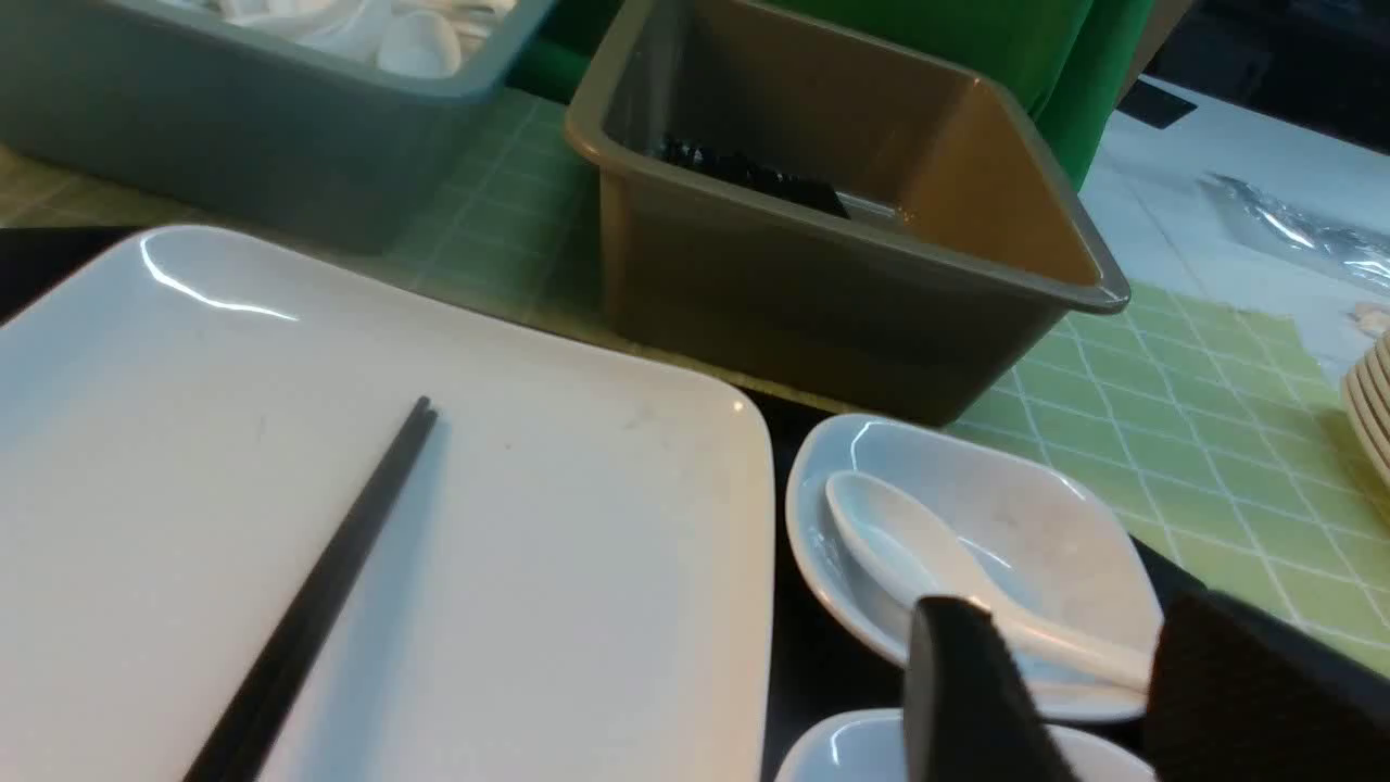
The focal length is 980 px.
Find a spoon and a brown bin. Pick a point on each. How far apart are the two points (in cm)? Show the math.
Spoon: at (909, 552), depth ≈ 34.5 cm
Brown bin: at (881, 307), depth ≈ 39.5 cm
Gap in the image plane ≈ 9.1 cm
Depth gap = 39.5 - 34.5 = 5.0 cm
Total distance = sqrt(gap in the image plane^2 + depth gap^2) = sqrt(9.1^2 + 5.0^2) = 10.4 cm
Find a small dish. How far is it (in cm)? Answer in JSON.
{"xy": [1054, 550], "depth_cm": 36.7}
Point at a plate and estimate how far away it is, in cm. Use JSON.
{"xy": [547, 647], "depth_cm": 28.4}
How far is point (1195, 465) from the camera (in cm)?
48.4
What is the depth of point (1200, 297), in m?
0.685
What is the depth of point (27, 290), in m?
0.321
